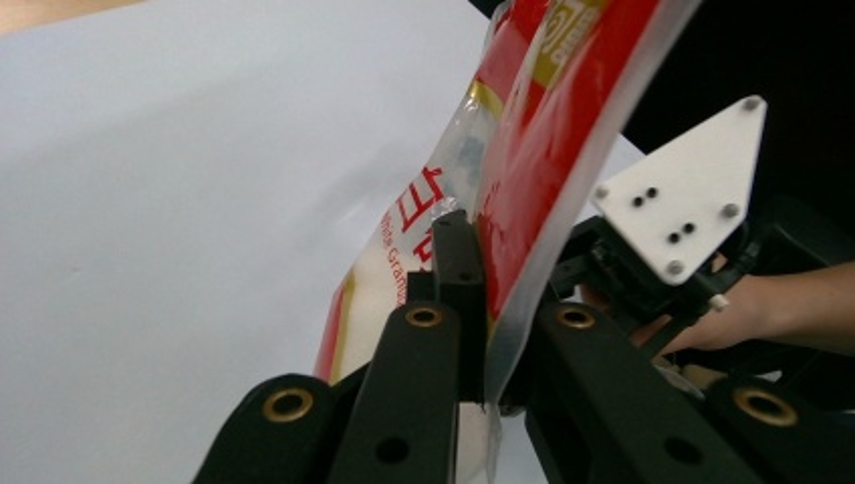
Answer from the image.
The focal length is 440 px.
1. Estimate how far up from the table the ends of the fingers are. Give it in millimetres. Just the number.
182
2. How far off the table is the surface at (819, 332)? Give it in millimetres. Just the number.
107
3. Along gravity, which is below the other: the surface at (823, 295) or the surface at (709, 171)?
surface at (823, 295)
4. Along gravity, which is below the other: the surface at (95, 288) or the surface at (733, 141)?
surface at (95, 288)
